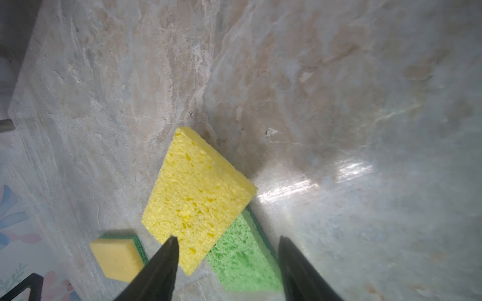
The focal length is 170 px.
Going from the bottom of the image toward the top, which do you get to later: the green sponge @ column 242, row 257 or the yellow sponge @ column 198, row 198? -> the yellow sponge
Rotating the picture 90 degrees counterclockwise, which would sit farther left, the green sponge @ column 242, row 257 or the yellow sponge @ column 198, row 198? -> the yellow sponge
